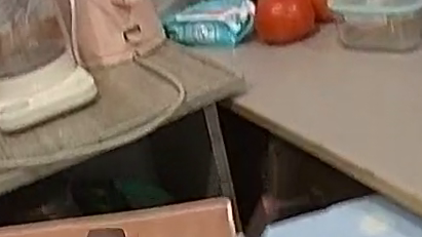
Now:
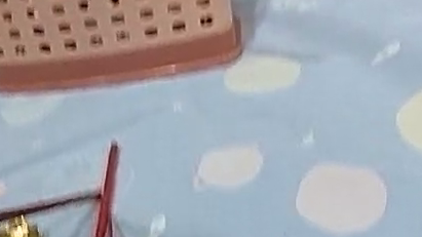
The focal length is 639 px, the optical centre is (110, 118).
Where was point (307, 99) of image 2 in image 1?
out of view
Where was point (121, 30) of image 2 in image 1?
out of view
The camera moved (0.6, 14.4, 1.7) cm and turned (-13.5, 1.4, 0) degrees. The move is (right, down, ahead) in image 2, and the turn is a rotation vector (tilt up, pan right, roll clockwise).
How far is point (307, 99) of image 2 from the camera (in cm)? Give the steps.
In image 1: out of view, so can't triangulate
Estimated depth ≈ 37.1 cm
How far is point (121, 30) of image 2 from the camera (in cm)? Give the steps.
In image 1: out of view, so can't triangulate
Estimated depth ≈ 42.2 cm
